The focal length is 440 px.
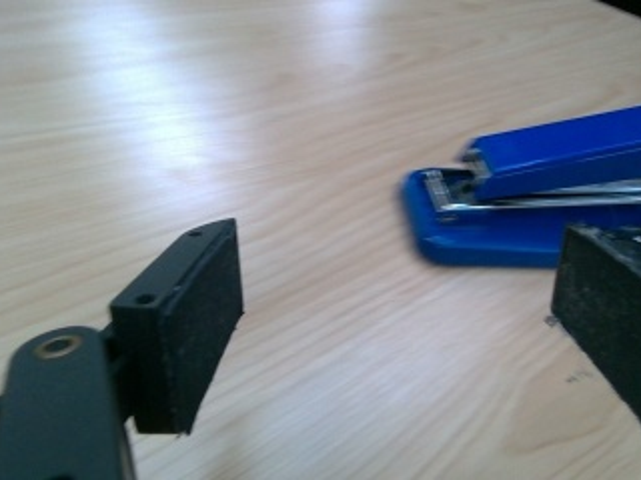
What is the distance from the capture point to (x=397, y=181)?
0.667 feet

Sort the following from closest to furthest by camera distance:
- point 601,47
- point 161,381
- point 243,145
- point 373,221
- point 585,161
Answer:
point 161,381 < point 585,161 < point 373,221 < point 243,145 < point 601,47

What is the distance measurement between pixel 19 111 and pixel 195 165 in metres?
0.092

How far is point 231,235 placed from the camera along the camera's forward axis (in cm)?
9.6

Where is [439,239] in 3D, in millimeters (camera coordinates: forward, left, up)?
(162, -45, 0)

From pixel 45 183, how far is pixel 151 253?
6.1 cm

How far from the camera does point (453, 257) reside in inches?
6.40

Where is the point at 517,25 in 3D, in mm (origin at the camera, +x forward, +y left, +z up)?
(373, -176, 192)

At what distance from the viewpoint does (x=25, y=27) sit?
27.7 cm

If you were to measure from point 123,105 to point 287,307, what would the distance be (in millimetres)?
149

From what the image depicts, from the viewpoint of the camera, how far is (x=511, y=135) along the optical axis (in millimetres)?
166

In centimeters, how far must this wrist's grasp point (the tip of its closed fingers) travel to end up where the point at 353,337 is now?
4.5

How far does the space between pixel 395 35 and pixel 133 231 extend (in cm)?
25.6

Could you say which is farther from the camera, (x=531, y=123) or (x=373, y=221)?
(x=531, y=123)

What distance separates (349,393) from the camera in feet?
0.425

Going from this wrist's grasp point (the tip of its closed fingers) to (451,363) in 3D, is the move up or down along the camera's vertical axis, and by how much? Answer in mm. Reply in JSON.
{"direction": "down", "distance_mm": 38}

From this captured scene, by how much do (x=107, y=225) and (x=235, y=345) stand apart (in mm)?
73

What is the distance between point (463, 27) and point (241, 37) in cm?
18.8

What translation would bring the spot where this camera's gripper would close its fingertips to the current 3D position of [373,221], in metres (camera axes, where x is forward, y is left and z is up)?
(0.072, -0.004, 0.010)

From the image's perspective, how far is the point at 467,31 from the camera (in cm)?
35.0

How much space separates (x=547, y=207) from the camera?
6.59 inches

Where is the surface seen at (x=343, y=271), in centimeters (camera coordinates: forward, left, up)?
(16.2, -0.9, -1.2)

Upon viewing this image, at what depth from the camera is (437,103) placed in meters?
0.260

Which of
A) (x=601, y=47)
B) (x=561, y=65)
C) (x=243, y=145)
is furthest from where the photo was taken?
(x=601, y=47)

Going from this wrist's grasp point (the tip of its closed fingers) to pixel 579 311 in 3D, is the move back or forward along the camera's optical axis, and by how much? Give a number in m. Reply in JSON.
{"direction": "back", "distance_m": 0.025}

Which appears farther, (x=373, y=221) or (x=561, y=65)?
(x=561, y=65)

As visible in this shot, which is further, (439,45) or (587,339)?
(439,45)
